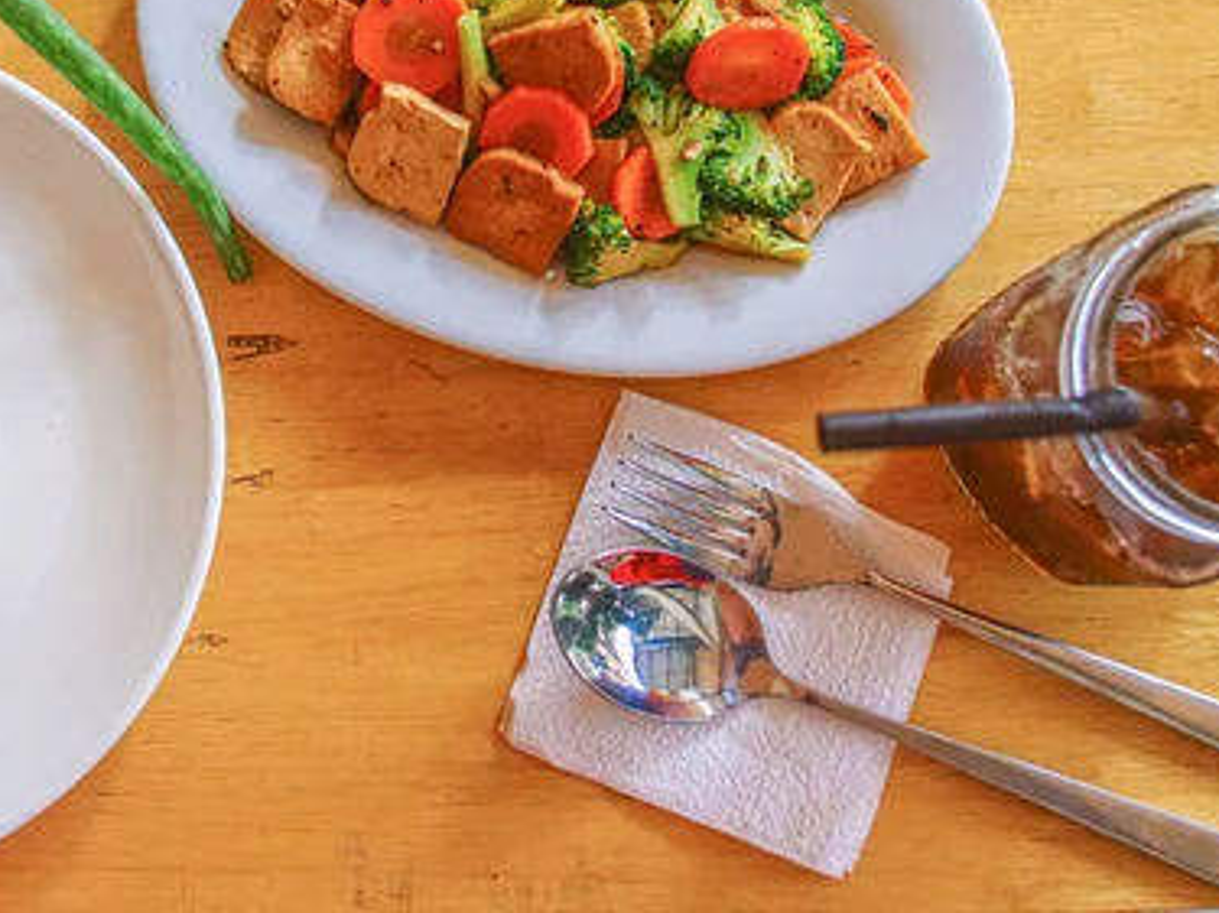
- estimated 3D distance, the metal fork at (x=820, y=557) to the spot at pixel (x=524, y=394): 3.3 inches
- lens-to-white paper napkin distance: 21.2 inches
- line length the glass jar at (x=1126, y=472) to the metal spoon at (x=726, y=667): 4.3 inches
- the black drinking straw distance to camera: 17.9 inches
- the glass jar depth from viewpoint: 19.2 inches
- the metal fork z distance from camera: 21.2 inches
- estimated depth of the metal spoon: 21.0 inches
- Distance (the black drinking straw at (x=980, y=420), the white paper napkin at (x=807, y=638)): 4.1 inches
